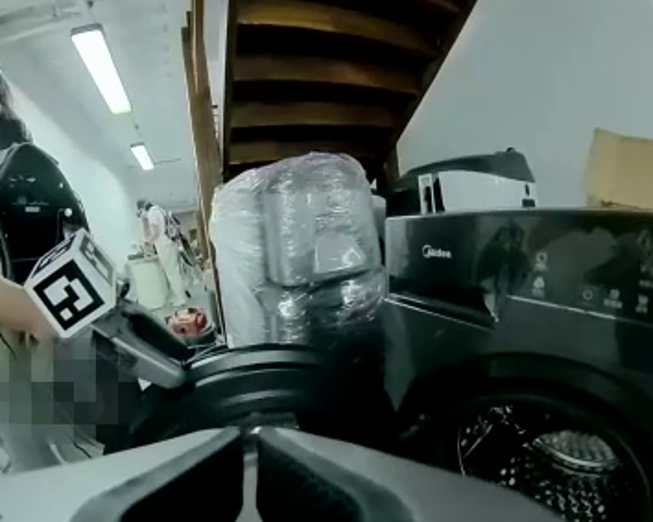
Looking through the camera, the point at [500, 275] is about 306 mm away.
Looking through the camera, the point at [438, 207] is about 1202 mm away.
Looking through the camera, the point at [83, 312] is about 182 mm away.
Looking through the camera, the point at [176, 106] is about 2611 mm away.
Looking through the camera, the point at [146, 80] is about 2009 mm away.
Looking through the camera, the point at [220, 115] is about 1319 mm away.
